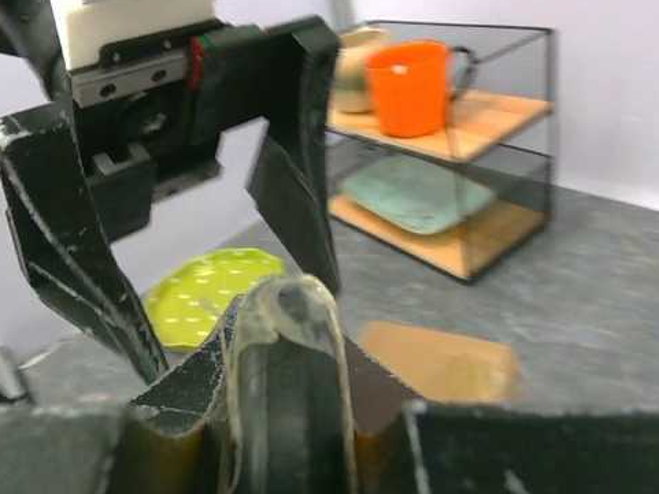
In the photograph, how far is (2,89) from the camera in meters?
0.63

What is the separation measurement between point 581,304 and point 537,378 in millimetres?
115

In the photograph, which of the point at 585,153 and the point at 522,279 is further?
the point at 585,153

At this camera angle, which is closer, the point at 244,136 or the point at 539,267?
the point at 539,267

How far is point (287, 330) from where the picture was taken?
6.9 centimetres

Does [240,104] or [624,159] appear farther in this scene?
[624,159]

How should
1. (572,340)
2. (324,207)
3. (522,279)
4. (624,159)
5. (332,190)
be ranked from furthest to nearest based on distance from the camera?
(332,190)
(624,159)
(522,279)
(572,340)
(324,207)

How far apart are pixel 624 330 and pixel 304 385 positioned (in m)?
0.57

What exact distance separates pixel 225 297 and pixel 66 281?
506mm

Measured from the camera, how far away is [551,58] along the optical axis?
59.2 cm

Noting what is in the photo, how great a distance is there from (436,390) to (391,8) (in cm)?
72.3

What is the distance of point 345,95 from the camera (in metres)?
0.68

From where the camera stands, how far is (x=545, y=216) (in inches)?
27.60

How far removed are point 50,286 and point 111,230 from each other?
0.04 metres

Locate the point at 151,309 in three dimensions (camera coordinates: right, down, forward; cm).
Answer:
(-23.7, 8.4, 69.8)

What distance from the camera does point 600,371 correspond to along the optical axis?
515mm

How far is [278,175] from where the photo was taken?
0.26 metres

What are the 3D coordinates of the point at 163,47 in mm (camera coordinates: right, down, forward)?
(-60, -72, 186)

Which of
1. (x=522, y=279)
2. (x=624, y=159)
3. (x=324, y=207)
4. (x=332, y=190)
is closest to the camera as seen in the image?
(x=324, y=207)

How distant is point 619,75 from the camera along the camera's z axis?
668mm

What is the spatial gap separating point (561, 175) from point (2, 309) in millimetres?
813

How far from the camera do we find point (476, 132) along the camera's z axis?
591 mm

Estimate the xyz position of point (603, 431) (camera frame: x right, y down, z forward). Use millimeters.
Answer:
(17, 12, 35)
